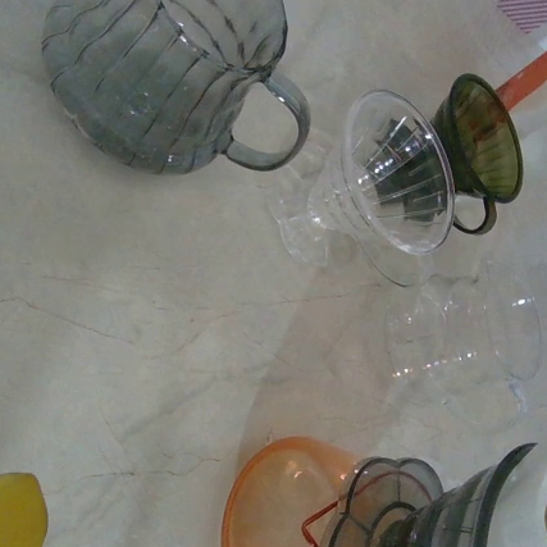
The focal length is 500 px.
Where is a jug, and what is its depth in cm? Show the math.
Position in the image: (151, 76)
Edges: (51, 87), (296, 87)
Span in pixels = 296 - 51 = 245 px
Actual span ≈ 12.1 cm
Distance = focal length · actual span / span in pixels = 500 · 12.1 / 245 = 24.7 cm
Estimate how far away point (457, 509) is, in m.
0.188
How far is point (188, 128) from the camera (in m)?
0.257
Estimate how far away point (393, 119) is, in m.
0.330
